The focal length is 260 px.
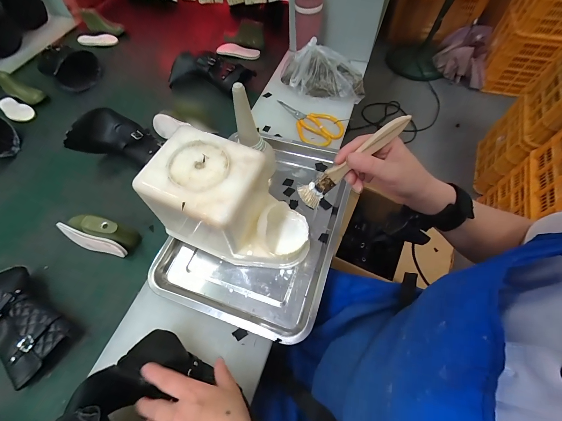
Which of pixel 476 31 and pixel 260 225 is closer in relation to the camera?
pixel 260 225

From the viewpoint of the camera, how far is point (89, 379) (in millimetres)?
307

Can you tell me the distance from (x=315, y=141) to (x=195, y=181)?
32.4 centimetres

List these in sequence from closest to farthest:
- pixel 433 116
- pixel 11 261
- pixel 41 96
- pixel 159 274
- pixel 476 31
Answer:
pixel 159 274
pixel 11 261
pixel 41 96
pixel 433 116
pixel 476 31

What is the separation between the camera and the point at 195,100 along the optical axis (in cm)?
79.5

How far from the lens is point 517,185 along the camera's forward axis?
3.663ft

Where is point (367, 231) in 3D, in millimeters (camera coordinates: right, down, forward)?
(404, 97, 1214)

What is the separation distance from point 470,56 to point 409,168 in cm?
250.4

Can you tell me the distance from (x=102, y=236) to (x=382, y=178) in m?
0.512

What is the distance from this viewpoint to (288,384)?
413mm

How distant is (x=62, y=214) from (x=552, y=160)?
5.067 ft

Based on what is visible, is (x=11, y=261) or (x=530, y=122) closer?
(x=11, y=261)

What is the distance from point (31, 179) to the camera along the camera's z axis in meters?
0.620

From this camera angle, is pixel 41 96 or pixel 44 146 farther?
pixel 41 96

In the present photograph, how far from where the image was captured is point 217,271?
460mm

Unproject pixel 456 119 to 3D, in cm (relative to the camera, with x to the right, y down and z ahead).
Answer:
(122.3, -63.3, 181.3)

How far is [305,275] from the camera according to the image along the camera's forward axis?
0.451 m

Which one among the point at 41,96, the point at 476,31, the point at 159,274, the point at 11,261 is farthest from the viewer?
the point at 476,31

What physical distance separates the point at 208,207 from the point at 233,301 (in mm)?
187

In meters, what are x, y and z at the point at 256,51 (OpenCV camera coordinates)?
(-0.081, -0.534, 0.872)

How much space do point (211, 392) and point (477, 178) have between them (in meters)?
1.741

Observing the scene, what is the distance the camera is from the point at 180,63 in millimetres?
770

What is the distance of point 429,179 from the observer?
0.984 feet
